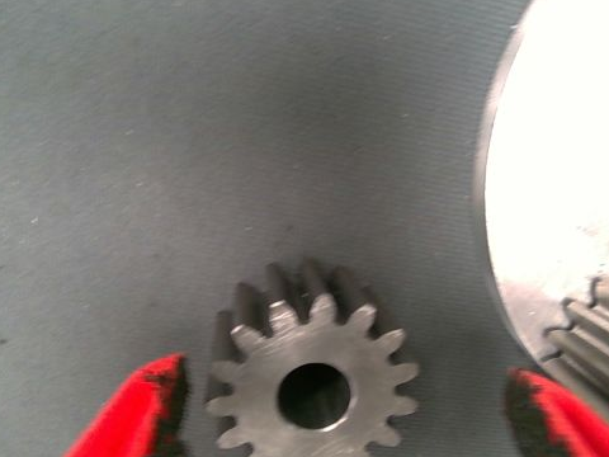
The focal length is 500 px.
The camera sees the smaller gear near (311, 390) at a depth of 4.2 inches.
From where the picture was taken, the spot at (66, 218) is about 4.2 inches away.
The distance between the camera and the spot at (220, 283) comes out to 4.5 inches.
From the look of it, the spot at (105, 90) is 4.0 inches from the camera.
